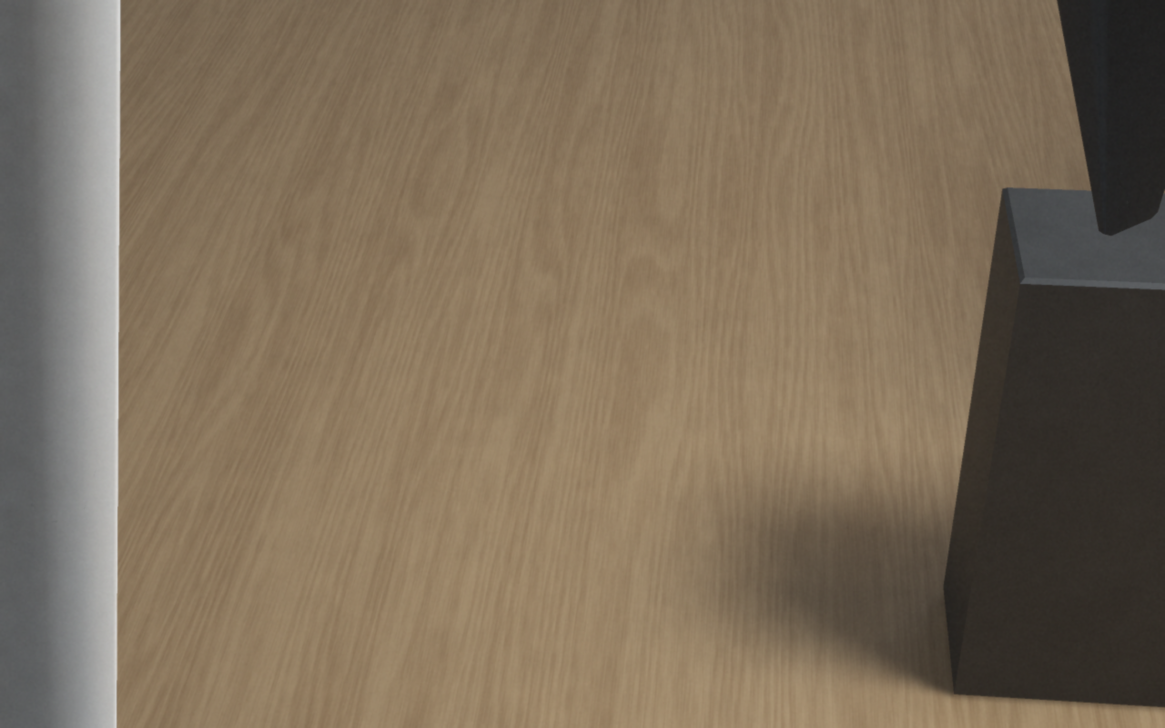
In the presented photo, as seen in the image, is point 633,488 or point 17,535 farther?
point 633,488

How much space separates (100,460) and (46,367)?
29 millimetres

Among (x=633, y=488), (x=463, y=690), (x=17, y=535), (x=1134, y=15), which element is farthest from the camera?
(x=633, y=488)

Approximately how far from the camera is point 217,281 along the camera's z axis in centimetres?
249.2

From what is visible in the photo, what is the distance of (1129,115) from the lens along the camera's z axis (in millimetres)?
380

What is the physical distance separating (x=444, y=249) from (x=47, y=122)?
2.30m

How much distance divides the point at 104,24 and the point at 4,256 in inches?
1.52

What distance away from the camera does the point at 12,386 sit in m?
0.28

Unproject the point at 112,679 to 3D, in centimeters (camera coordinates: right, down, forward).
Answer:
(-9.2, 6.2, 34.2)

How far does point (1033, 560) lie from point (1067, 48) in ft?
4.61

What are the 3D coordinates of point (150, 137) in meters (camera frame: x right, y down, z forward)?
(-0.701, -0.367, 2.837)

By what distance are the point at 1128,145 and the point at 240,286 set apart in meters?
2.18

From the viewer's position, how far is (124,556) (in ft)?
6.65

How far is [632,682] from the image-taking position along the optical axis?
1.85m

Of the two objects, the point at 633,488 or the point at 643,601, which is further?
the point at 633,488

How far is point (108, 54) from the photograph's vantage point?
0.27 m

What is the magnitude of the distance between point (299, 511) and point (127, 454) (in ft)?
0.84

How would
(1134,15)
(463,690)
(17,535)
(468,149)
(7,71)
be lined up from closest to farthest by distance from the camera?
1. (7,71)
2. (17,535)
3. (1134,15)
4. (463,690)
5. (468,149)

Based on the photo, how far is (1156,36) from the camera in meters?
0.37

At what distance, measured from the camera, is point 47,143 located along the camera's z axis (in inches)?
10.32

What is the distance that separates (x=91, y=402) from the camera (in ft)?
0.97

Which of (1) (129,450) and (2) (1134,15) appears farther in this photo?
(1) (129,450)

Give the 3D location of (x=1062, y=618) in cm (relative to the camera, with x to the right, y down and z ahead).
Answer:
(48.2, 25.5, 175.3)
